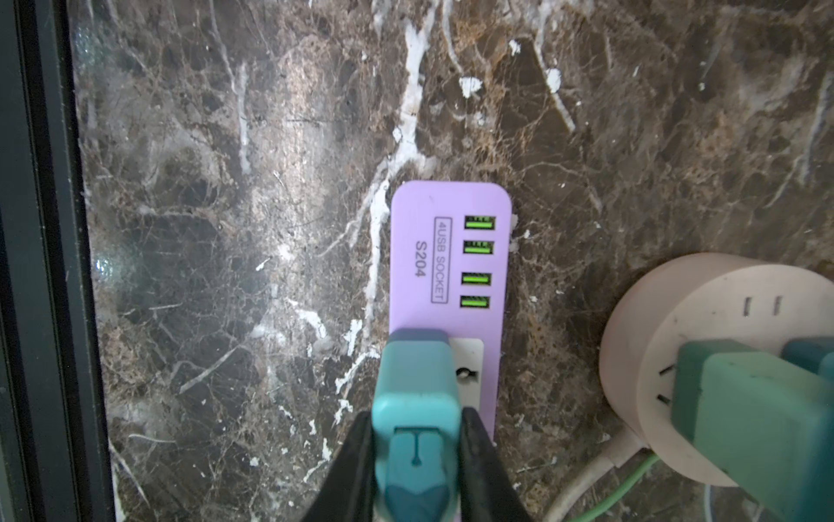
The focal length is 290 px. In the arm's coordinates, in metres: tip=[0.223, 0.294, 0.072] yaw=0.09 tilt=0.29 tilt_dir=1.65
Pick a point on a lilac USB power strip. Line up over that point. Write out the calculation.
Lilac USB power strip: at (424, 262)
Spot straight below the gripper: (413, 335)
Offset right in the image ≈ 0.005 m
Offset up in the image ≈ 0.044 m
Image right, in the arm's axes = (cos(yaw), sin(yaw)) = (cos(0.09), sin(0.09)) = (0.996, 0.090)
Image up, in the arm's axes = (-sin(yaw), cos(yaw)) = (-0.090, 0.996)
Move = offset right * image right + offset up * image up = 0.005 * (0.996, 0.090) + 0.044 * (-0.090, 0.996) = (0.001, 0.044) m
Goal = tip + move = (0.223, 0.294) + (0.001, 0.044) = (0.224, 0.338) m
Length of the move = sqrt(0.001^2 + 0.044^2) = 0.044 m
Lined up before moving (within 0.02 m)? 0.044 >= 0.02, so no
